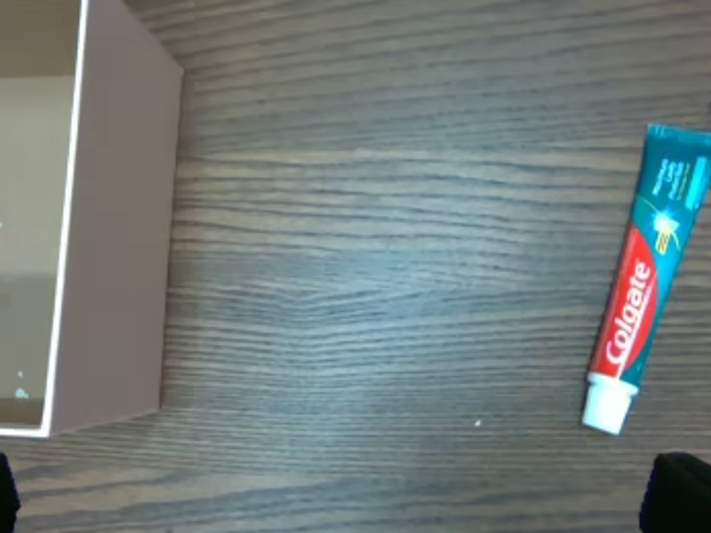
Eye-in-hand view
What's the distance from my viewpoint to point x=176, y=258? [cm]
34.4 centimetres

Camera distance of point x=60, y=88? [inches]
14.3 inches

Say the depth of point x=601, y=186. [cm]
32.6 centimetres

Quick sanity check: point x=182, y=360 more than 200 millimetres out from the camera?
yes

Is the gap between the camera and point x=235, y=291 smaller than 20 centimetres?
no

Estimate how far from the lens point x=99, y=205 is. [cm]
26.7 centimetres

